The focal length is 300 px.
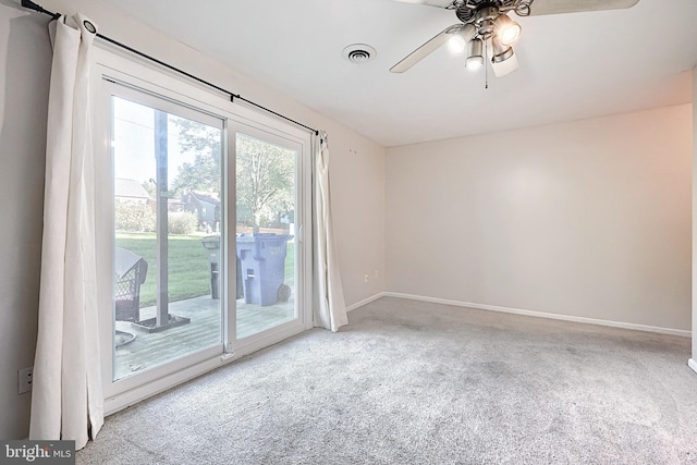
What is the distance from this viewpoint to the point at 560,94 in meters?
2.91

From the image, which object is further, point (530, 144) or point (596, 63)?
point (530, 144)

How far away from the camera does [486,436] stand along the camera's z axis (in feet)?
5.28

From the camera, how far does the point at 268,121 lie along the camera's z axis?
9.41 feet

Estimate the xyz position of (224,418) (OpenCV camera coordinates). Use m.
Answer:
(-0.71, 1.08, 1.76)

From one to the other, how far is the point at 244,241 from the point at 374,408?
5.69 feet

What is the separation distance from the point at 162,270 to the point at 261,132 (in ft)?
4.85

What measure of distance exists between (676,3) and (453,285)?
3437mm

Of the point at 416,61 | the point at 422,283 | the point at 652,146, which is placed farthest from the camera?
the point at 422,283

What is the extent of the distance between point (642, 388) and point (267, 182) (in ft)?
11.0

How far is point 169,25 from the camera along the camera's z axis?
76.7 inches

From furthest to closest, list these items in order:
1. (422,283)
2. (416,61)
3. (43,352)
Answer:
(422,283)
(416,61)
(43,352)

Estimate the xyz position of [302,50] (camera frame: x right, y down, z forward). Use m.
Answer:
(-0.34, -1.33, 2.22)

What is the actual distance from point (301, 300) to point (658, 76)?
3.81m

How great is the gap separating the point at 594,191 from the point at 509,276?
138cm

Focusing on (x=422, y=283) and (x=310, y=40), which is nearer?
(x=310, y=40)

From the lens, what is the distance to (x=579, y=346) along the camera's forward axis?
112 inches

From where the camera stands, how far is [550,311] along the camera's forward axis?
379cm

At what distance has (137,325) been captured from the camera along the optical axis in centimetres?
203

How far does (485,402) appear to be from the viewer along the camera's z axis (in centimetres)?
192

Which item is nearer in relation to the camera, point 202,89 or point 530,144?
point 202,89

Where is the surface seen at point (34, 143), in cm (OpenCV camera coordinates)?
(-158, -45, 153)

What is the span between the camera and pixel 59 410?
1.45 metres
